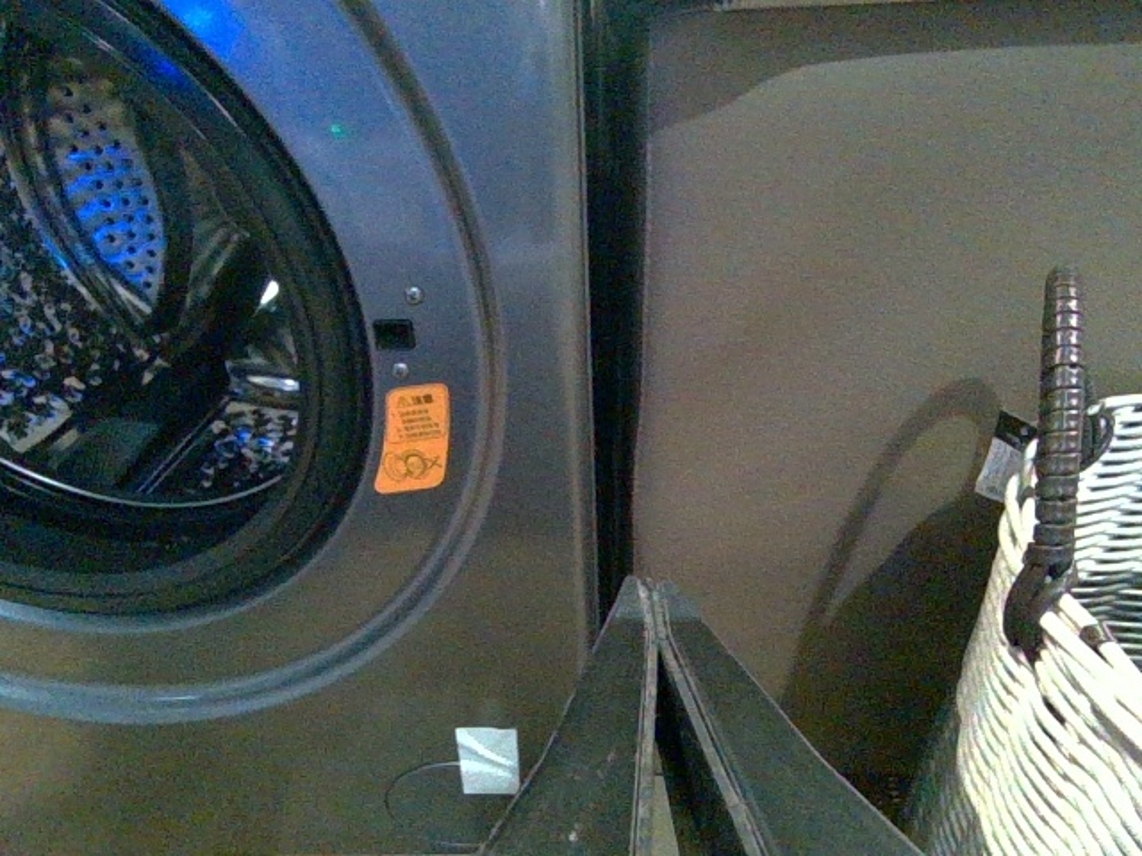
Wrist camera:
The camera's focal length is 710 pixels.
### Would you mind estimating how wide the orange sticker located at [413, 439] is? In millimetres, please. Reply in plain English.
The orange sticker located at [413, 439] has a width of 32 millimetres.

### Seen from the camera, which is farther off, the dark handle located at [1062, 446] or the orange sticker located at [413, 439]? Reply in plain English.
For the dark handle located at [1062, 446] versus the orange sticker located at [413, 439], the deeper object is the orange sticker.

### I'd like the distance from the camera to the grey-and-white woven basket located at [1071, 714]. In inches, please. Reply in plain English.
The grey-and-white woven basket located at [1071, 714] appears at a camera distance of 8.4 inches.

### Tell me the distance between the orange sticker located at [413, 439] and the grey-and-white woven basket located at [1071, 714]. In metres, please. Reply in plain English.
The straight-line distance between the orange sticker located at [413, 439] and the grey-and-white woven basket located at [1071, 714] is 0.284 metres.

